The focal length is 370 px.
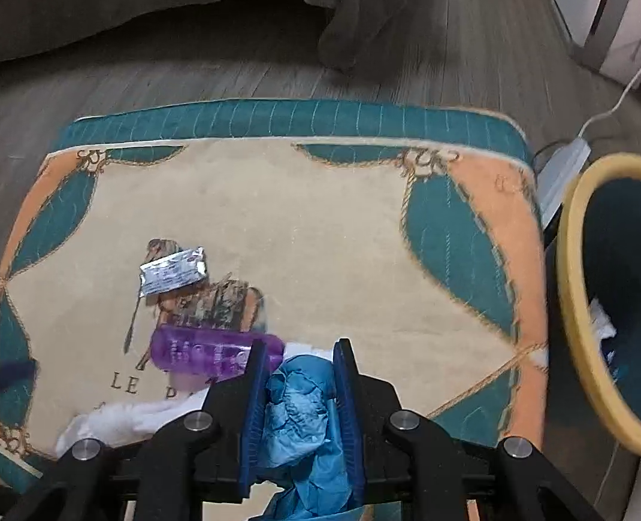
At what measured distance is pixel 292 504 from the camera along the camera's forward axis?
91mm

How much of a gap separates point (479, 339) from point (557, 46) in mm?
949

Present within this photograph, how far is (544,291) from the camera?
9.29 inches

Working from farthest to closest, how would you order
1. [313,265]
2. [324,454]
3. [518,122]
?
[518,122]
[313,265]
[324,454]

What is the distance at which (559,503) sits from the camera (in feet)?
0.17

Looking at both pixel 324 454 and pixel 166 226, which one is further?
pixel 166 226

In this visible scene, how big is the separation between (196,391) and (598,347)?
27.5cm

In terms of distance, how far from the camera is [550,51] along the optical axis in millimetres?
696

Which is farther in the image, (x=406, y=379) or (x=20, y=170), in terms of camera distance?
(x=20, y=170)

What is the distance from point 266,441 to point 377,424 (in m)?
0.03

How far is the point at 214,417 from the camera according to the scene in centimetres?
8.0

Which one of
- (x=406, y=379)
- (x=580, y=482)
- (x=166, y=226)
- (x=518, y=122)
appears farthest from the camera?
(x=518, y=122)

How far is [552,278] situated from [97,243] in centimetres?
38.8

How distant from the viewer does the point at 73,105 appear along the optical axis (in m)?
0.75

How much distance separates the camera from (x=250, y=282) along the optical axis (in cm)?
26.7

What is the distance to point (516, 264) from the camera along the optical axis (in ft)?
0.80

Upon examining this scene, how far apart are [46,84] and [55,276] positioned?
3.309 feet

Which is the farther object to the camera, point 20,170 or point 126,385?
point 20,170

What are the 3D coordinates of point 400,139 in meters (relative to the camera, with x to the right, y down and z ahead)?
(0.067, -0.101, 0.291)

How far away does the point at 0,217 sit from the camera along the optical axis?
2.092 feet

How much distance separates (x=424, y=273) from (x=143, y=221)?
0.779 ft

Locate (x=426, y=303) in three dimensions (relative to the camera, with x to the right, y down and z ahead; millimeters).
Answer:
(72, 29, 242)

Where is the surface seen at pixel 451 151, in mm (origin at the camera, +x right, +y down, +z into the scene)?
(109, -90, 283)
